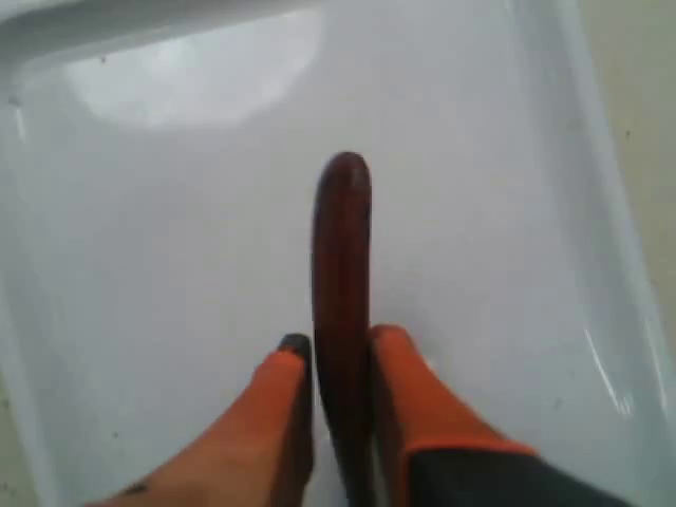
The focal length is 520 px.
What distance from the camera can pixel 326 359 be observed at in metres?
0.104

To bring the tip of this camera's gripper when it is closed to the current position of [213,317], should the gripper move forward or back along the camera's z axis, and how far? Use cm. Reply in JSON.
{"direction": "forward", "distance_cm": 4.5}

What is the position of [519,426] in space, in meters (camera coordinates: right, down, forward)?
(0.059, 0.063, 0.170)

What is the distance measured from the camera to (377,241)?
16.8 centimetres

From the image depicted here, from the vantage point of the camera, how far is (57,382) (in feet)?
0.527

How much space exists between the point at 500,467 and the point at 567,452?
12.5 cm

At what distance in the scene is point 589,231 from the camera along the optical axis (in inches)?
6.69

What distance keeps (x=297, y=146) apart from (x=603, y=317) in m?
0.114

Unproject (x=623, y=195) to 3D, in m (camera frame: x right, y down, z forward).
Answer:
(0.093, -0.012, 0.171)

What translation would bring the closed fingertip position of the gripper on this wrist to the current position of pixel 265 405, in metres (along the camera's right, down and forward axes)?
(-0.013, -0.005, -0.034)

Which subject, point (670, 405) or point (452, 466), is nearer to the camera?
point (452, 466)

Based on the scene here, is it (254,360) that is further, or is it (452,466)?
(254,360)

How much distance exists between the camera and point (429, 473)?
0.065 m

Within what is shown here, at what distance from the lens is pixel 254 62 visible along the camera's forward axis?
166mm

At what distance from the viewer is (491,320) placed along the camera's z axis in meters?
0.170

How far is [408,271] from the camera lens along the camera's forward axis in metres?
0.168

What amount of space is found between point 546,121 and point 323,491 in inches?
5.43

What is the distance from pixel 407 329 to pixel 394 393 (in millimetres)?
81

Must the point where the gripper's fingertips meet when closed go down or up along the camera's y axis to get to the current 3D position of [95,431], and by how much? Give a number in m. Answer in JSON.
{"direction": "down", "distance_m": 0.028}

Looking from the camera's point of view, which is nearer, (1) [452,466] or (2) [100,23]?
(1) [452,466]

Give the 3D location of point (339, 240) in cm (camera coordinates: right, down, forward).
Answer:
(0.1, 0.2, 9.9)

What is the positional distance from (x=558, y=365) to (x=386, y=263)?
2.58 inches

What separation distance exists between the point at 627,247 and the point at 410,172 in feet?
0.239

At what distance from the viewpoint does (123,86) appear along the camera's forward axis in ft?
0.540

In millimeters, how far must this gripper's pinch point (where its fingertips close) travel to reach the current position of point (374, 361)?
19
